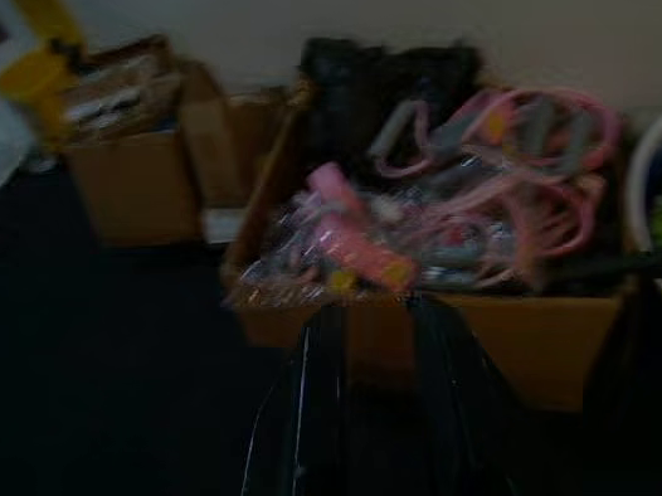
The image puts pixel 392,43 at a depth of 86 centimeters.
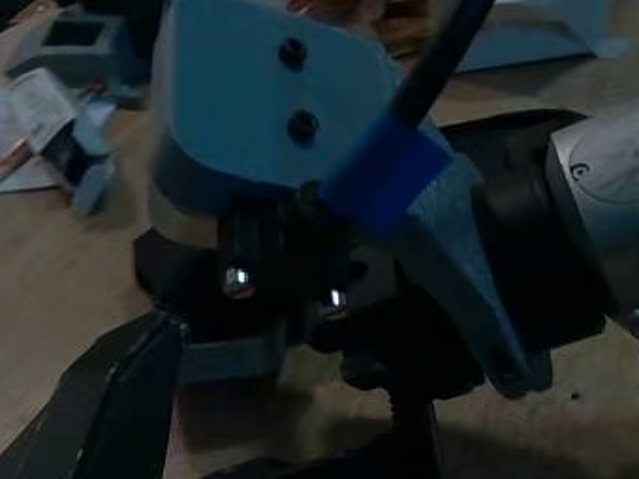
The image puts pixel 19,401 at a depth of 28 centimeters.
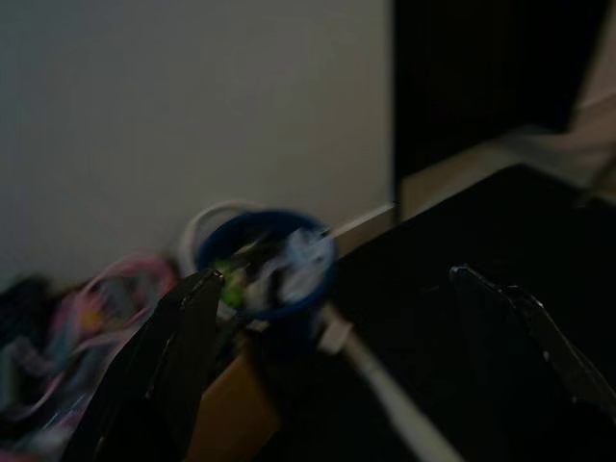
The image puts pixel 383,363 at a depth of 93 centimeters.
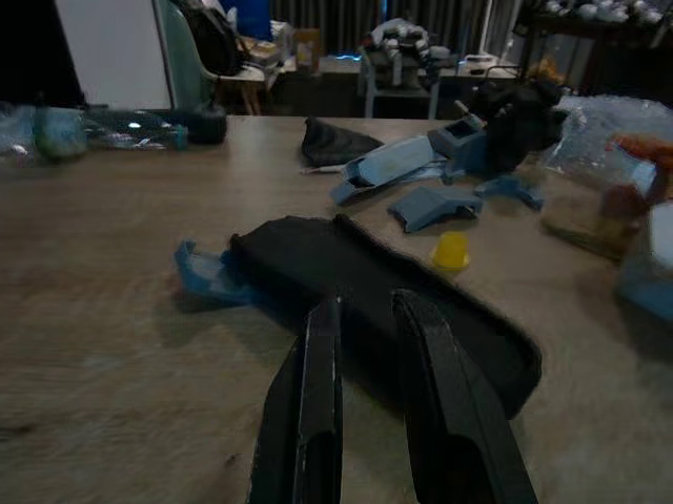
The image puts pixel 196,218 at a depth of 35 centimeters.
